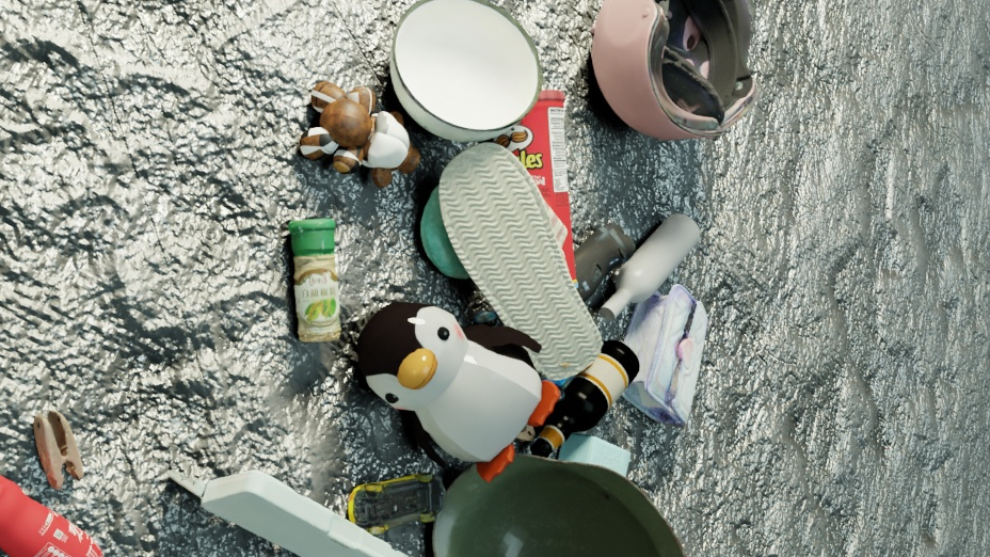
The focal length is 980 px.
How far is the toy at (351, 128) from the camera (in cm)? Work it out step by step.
Opposite edges: (312, 108), (417, 148)
Real size parallel to the image plane: about 10.6 cm
Size in the image = sqrt((417 - 312)^2 + (148 - 108)^2) = 112 px
Distance from the camera = focal length * real size / size in the image = 980 * 10.6 / 112 = 92.8 cm
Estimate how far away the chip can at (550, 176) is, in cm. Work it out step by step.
Opposite edges: (560, 90), (572, 277)
Real size parallel to the image plane: about 20.5 cm
Size in the image = sqrt((572 - 560)^2 + (277 - 90)^2) = 187 px
Distance from the camera = focal length * real size / size in the image = 980 * 20.5 / 187 = 107.4 cm
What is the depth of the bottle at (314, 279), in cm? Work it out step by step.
Opposite edges: (311, 219), (318, 342)
Real size parallel to the image plane: about 11.2 cm
Size in the image = sqrt((318 - 311)^2 + (342 - 219)^2) = 123 px
Distance from the camera = focal length * real size / size in the image = 980 * 11.2 / 123 = 89.2 cm
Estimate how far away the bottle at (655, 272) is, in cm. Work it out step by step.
Opposite edges: (693, 219), (602, 318)
Real size parallel to the image plane: about 16.9 cm
Size in the image = sqrt((693 - 602)^2 + (318 - 219)^2) = 134 px
Distance from the camera = focal length * real size / size in the image = 980 * 16.9 / 134 = 123.6 cm
